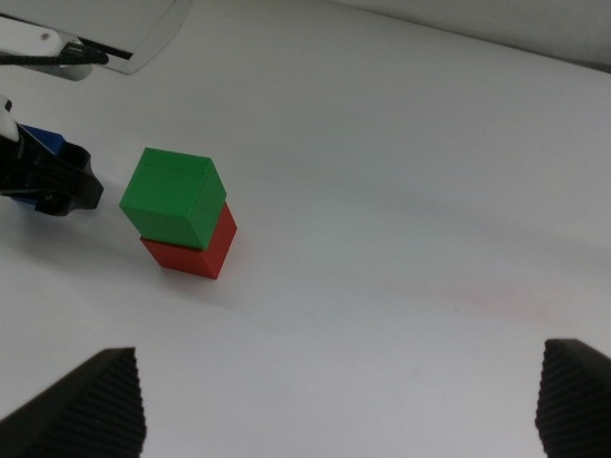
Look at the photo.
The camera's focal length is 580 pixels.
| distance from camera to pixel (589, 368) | 10 centimetres |
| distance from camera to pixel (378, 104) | 55 centimetres |
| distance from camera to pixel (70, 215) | 51 centimetres |
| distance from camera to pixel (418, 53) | 57 centimetres |
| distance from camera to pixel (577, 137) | 51 centimetres |
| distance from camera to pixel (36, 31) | 39 centimetres |
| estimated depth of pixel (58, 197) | 48 centimetres |
